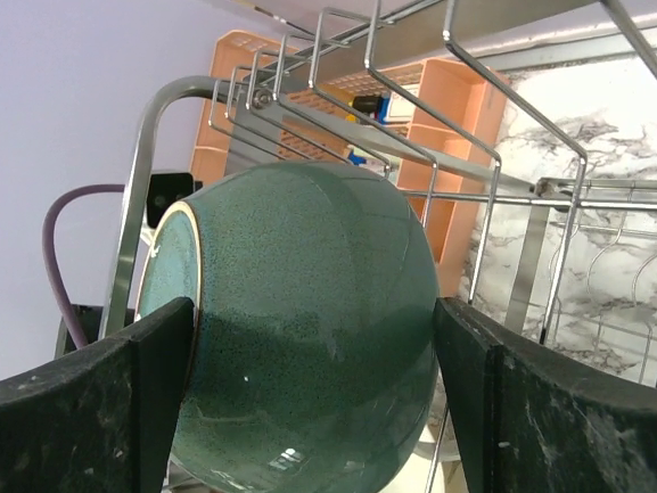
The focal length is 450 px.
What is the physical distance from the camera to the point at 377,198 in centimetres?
14.6

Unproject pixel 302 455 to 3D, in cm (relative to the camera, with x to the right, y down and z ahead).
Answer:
(-0.7, 6.0, 12.8)

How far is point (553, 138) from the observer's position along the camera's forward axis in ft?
1.567

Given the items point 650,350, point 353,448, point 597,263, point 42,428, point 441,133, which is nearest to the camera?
point 42,428

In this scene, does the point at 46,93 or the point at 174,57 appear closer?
the point at 46,93

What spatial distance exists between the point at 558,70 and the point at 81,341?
52.3cm

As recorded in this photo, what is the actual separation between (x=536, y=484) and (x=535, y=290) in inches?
17.12

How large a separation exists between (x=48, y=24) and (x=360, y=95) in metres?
0.444

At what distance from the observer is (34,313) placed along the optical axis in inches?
24.30

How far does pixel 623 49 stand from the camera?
0.429 m

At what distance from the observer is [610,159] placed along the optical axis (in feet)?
1.393

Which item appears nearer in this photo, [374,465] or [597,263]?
[374,465]

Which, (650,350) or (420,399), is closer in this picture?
(420,399)

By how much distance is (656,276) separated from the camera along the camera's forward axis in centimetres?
38.0

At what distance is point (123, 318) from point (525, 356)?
0.252 metres

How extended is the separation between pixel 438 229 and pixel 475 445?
0.446m

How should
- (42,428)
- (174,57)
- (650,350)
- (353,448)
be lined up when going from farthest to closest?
(174,57) → (650,350) → (353,448) → (42,428)

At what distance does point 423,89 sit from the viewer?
0.541 meters

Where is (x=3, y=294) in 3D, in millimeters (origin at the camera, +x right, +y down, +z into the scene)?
(-429, 63, 594)

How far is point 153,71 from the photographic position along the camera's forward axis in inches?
24.78

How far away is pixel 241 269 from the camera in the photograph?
13.0 cm

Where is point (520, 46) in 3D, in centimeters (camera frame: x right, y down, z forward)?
(22.9, -23.9, 52.7)

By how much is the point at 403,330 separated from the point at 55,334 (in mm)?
652
